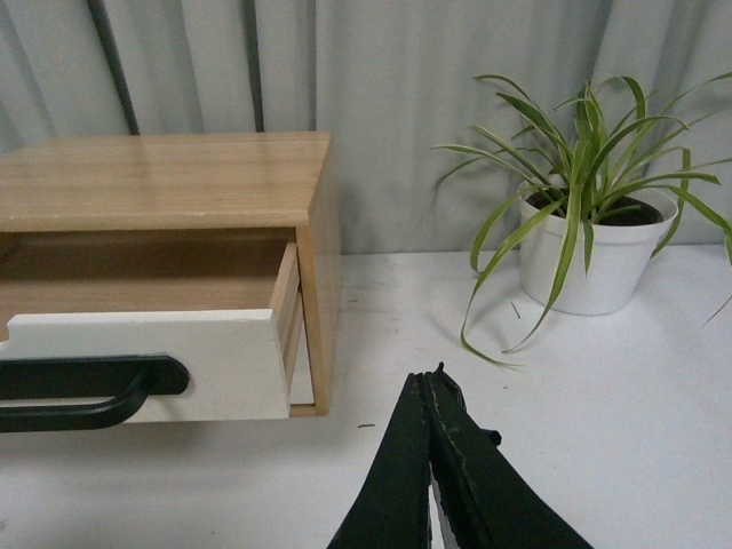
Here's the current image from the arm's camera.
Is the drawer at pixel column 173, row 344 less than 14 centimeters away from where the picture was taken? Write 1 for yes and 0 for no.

0

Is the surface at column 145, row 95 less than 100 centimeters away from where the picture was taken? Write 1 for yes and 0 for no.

1

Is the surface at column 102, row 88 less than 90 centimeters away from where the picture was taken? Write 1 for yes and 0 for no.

1

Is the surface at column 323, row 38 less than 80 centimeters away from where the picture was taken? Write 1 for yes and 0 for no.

1

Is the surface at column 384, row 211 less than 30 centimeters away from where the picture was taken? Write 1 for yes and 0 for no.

0

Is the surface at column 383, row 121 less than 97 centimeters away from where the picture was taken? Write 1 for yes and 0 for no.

1

